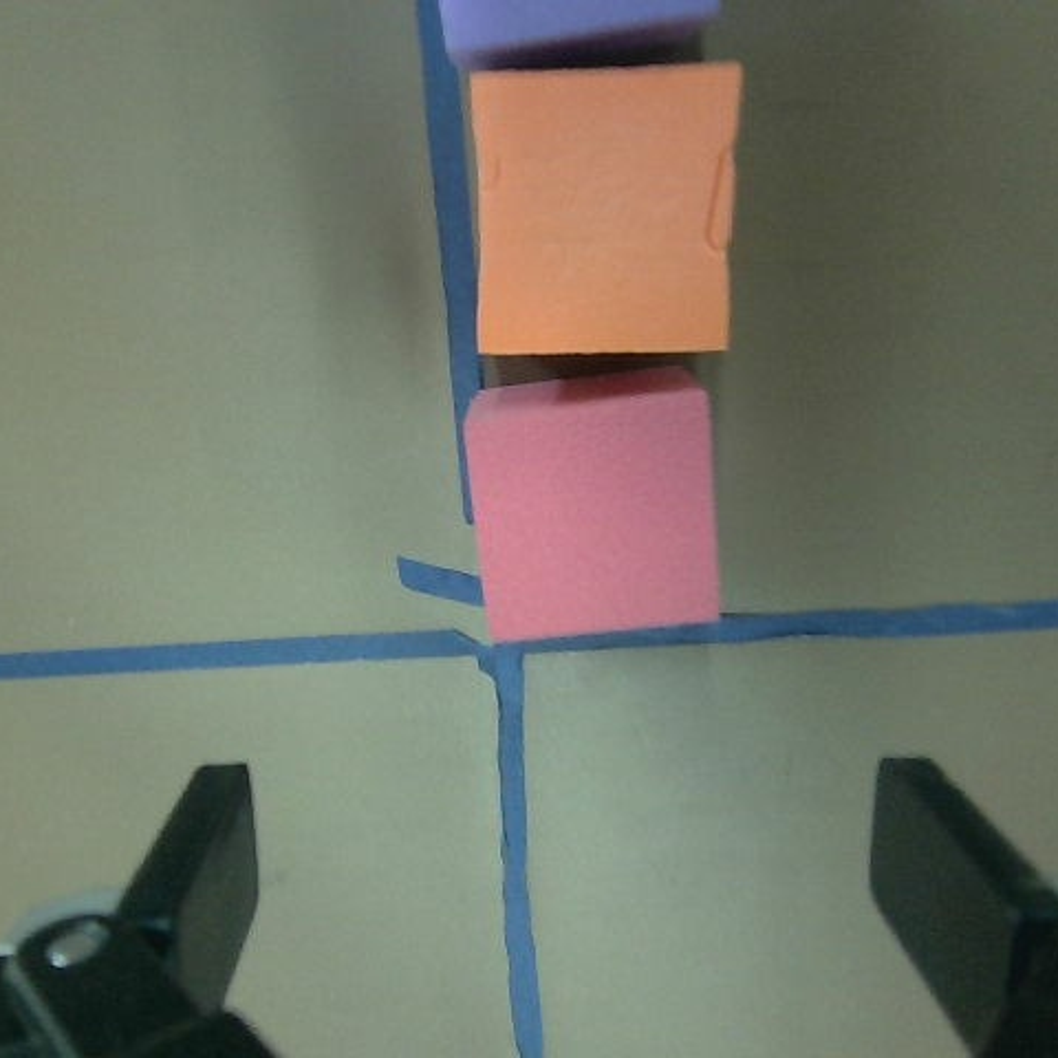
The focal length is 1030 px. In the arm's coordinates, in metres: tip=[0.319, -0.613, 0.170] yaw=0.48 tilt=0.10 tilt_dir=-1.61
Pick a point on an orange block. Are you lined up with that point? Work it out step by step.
Orange block: pixel (607, 170)
Where the gripper would land: (566, 553)
Offset right in the picture ≈ 0.009 m
Offset up in the picture ≈ 0.091 m
Picture right, in the arm's axes = (cos(yaw), sin(yaw)) = (cos(0.48), sin(0.48)) = (0.887, 0.462)
Picture up, in the arm's axes = (-sin(yaw), cos(yaw)) = (-0.462, 0.887)
Move = offset right × picture right + offset up × picture up = 0.009 × (0.887, 0.462) + 0.091 × (-0.462, 0.887) = (-0.034, 0.085) m
Target = tip + move = (0.319, -0.613) + (-0.034, 0.085) = (0.285, -0.528) m
Distance to move = √((-0.034)² + 0.085²) = 0.092 m
Lined up (within 0.02 m)? 0.092 ≥ 0.02, so no
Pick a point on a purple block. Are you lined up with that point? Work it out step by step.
Purple block: pixel (488, 34)
Where the gripper would land: (566, 553)
Offset right in the picture ≈ -0.016 m
Offset up in the picture ≈ 0.120 m
Picture right, in the arm's axes = (cos(yaw), sin(yaw)) = (cos(0.48), sin(0.48)) = (0.887, 0.462)
Picture up, in the arm's axes = (-sin(yaw), cos(yaw)) = (-0.462, 0.887)
Move = offset right × picture right + offset up × picture up = -0.016 × (0.887, 0.462) + 0.120 × (-0.462, 0.887) = (-0.070, 0.099) m
Target = tip + move = (0.319, -0.613) + (-0.070, 0.099) = (0.249, -0.514) m
Distance to move = √((-0.070)² + 0.099²) = 0.121 m
Lined up (within 0.02 m)? 0.121 ≥ 0.02, so no
